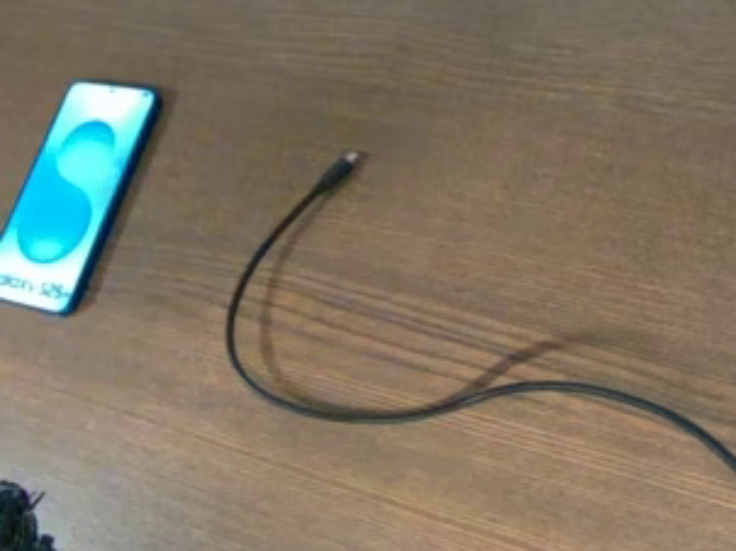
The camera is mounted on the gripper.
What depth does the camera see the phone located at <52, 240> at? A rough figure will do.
50 cm
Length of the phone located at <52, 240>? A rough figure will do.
16 cm
